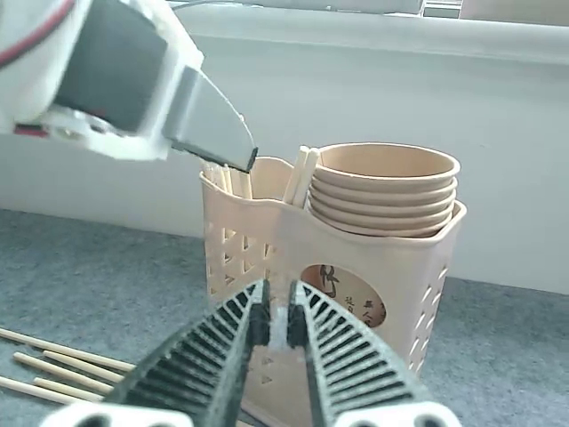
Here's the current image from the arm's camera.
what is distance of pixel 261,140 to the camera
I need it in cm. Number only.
47.1
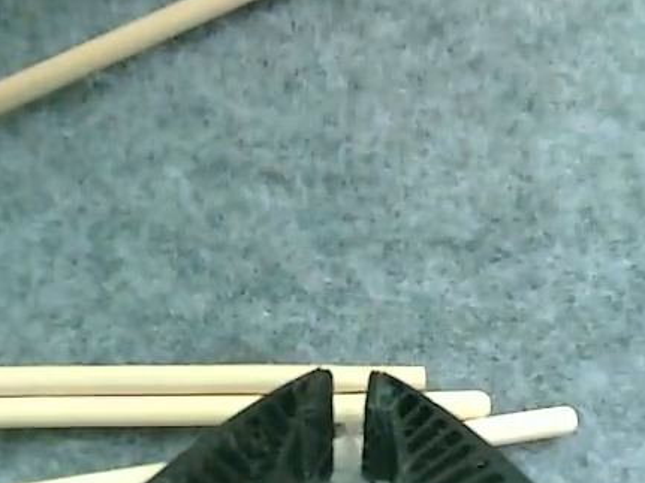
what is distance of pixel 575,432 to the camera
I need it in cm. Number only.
13.5
